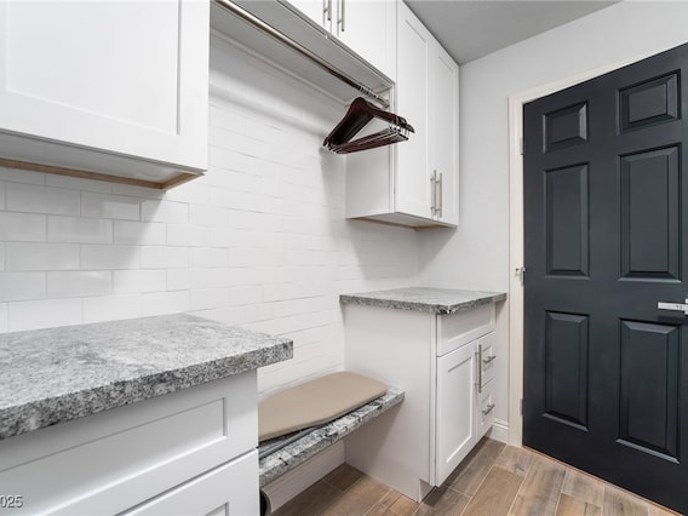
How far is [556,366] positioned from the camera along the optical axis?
72.3 inches

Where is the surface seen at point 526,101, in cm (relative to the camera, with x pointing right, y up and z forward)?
(111, 95, 198)

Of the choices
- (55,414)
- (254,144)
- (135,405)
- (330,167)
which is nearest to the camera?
(55,414)

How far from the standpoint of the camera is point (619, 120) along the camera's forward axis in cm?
163

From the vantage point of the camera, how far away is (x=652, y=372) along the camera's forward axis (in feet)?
5.04

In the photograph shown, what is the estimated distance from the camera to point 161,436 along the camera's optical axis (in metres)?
0.66

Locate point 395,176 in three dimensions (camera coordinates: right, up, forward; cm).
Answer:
(26, 41, 163)

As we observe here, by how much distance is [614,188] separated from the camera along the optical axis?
1.64 metres

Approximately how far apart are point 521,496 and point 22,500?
1.87m

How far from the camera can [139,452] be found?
0.64 m

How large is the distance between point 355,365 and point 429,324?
0.53 metres

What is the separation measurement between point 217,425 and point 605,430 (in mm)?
1932

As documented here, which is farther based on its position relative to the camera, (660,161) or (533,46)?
(533,46)

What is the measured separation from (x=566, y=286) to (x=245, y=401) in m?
1.79

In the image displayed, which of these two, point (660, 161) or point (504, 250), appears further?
point (504, 250)

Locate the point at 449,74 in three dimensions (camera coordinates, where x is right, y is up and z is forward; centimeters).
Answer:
(69, 119, 211)

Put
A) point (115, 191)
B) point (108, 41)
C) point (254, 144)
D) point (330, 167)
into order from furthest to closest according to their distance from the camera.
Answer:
point (330, 167), point (254, 144), point (115, 191), point (108, 41)

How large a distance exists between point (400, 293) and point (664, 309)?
3.98 ft

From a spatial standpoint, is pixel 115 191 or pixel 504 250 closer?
pixel 115 191

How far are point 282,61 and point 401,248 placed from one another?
1.33 m

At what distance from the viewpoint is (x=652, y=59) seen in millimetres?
1540

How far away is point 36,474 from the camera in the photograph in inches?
20.9

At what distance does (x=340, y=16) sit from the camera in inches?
50.9
